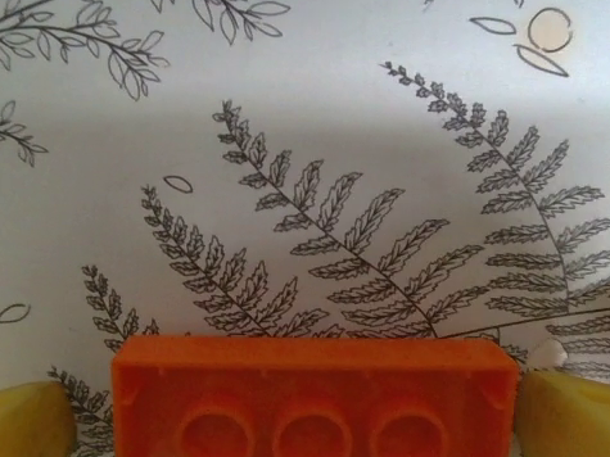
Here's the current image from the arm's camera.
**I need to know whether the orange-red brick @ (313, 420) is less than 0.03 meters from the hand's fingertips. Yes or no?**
yes

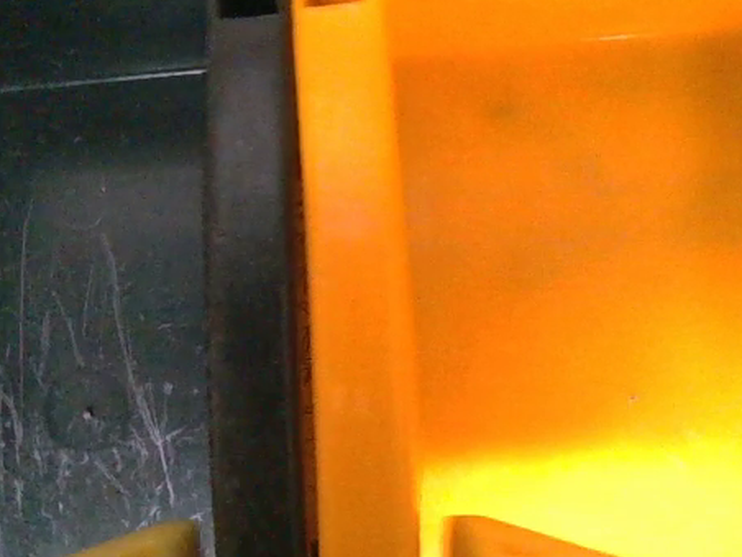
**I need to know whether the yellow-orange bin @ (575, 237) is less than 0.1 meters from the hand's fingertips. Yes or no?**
yes

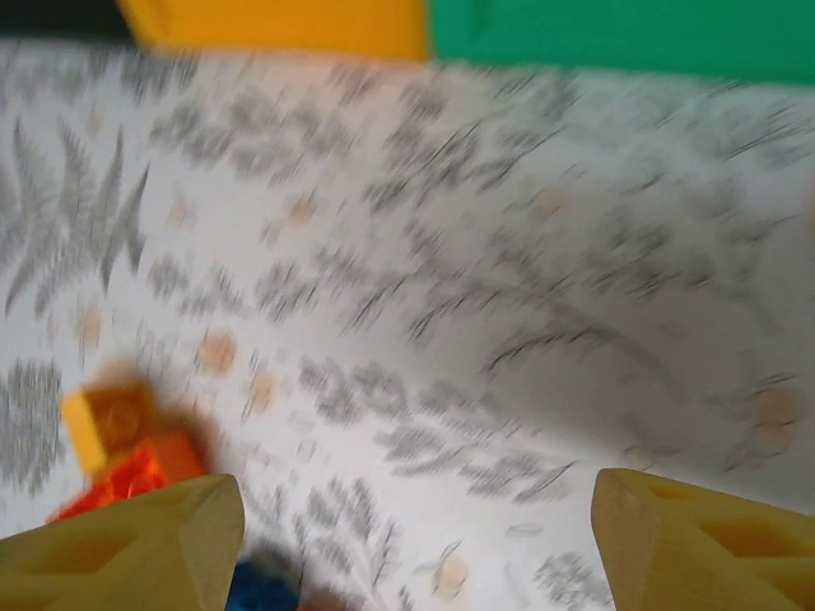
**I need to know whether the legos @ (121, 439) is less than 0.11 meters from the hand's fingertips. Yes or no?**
no

